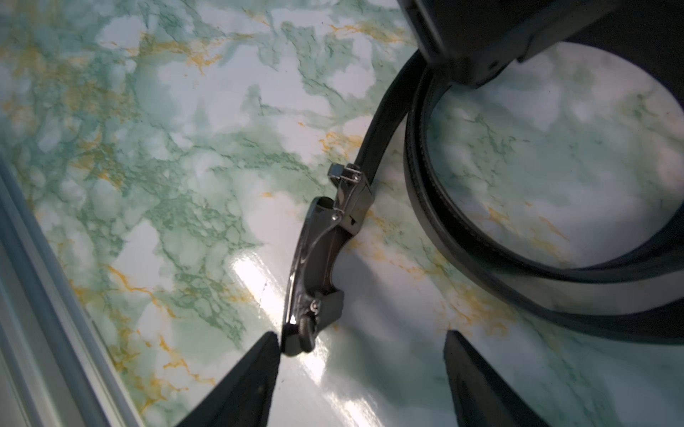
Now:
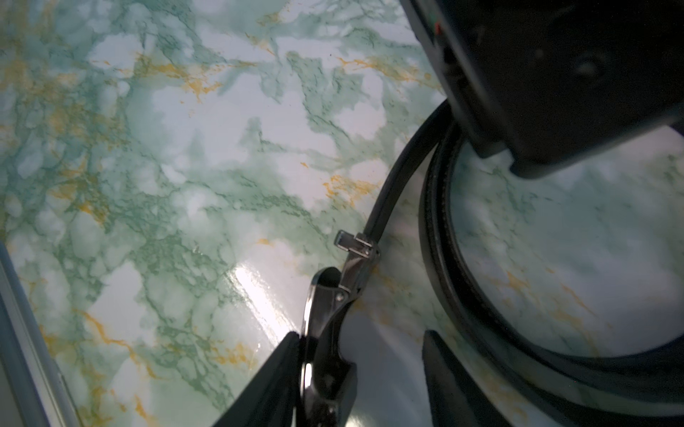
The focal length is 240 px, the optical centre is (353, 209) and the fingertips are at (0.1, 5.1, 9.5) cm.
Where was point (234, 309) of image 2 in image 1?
[242, 255]
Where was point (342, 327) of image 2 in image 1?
[336, 259]
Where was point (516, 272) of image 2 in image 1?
[496, 207]
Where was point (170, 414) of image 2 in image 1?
[190, 347]
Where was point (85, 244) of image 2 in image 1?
[105, 207]
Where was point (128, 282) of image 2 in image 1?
[146, 237]
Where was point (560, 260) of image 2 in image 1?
[537, 194]
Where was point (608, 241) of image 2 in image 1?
[581, 174]
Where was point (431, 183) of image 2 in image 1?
[410, 117]
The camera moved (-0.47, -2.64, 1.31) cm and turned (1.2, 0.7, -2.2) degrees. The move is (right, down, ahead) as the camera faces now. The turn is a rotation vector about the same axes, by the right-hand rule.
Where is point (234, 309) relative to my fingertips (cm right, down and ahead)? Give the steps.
In image 1: (242, 255)
Lens distortion: small
Without the rotation = (242, 255) rotated by (-1.2, -0.7, 2.2) degrees = (236, 256)
Parallax in y = 256 - 309 = -53 px
Pixels from centre = 256 - 209 = 47 px
Depth = (focal length · move down - pixels from centre · move ahead) / parallax = (240 · (-2.64) - 47 · 1.31) / (-53) = (-633.6 - 61.57) / (-53) = -695.17 / (-53) = 13.1 cm
Right of the camera ≈ -6.6 cm
Down from the camera ≈ 5.1 cm
From the fingertips = (right, down, depth) - fingertips = (-6.6, 5.1, 13.1) - (0.1, 5.1, 9.5) = (-6.7, 0.0, 3.6) cm
Between the fingers? no
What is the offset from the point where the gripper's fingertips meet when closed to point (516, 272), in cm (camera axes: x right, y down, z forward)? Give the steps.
In image 1: (496, 207)
Lens distortion: small
Without the rotation = (496, 207) rotated by (-1.2, -0.7, 2.2) degrees = (492, 217)
Parallax in y = 217 - 272 = -55 px
Pixels from centre = 217 - 209 = 8 px
Depth = (focal length · move down - pixels from centre · move ahead) / parallax = (240 · (-2.64) - 8 · 1.31) / (-55) = (-633.6 - 10.48) / (-55) = -644.08 / (-55) = 11.7 cm
Right of the camera ≈ 7.9 cm
Down from the camera ≈ 2.9 cm
From the fingertips = (right, down, depth) - fingertips = (7.9, 2.9, 11.7) - (0.1, 5.1, 9.5) = (7.8, -2.2, 2.2) cm
Between the fingers? no
